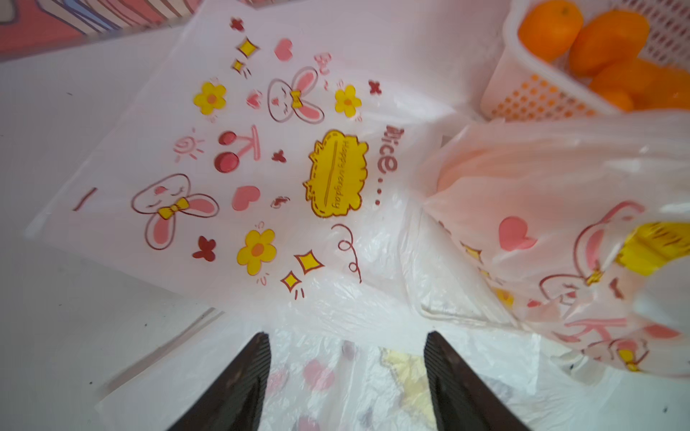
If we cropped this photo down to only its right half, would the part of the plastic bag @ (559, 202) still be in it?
yes
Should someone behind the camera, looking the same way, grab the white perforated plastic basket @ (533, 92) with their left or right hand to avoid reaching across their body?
right
